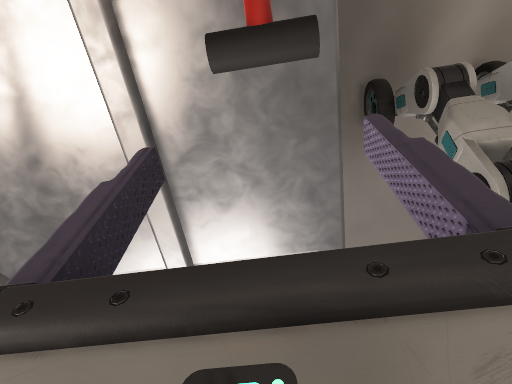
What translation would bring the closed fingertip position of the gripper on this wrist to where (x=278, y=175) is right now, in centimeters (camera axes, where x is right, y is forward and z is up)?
(4.5, 48.0, 0.8)

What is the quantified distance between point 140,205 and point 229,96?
47.5cm

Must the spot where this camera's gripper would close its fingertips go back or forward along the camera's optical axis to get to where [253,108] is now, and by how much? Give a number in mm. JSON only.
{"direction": "forward", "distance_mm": 414}

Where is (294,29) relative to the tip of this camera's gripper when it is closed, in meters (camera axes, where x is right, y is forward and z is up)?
(0.031, 0.078, 0.114)

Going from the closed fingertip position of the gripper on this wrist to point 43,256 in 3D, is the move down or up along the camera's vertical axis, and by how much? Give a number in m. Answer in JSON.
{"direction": "down", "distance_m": 0.049}

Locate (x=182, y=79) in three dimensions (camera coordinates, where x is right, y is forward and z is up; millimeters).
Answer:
(-134, 597, 205)

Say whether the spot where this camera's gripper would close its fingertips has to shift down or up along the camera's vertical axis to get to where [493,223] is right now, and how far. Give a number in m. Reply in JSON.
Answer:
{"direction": "down", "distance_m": 0.036}

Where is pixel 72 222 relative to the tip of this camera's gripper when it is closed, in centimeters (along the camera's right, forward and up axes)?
(-7.7, -7.3, -3.9)

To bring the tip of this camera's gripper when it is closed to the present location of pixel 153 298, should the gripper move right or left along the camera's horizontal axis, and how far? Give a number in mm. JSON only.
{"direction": "left", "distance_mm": 25}

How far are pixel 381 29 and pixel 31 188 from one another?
1196mm

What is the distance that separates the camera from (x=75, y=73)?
59.5 cm

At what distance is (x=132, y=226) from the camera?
16.3cm

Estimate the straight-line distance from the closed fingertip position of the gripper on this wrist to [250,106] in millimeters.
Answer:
434

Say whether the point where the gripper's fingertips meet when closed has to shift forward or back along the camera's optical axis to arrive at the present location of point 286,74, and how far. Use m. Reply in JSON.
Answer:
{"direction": "forward", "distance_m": 0.384}

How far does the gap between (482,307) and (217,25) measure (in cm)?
58.9

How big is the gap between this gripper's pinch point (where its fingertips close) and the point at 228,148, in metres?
0.461

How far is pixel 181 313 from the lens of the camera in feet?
0.226

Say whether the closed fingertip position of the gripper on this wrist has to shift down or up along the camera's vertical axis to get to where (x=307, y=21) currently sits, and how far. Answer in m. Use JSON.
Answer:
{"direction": "up", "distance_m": 0.121}

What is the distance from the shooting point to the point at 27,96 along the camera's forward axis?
616 millimetres

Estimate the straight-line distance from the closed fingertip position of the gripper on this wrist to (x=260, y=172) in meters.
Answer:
0.478
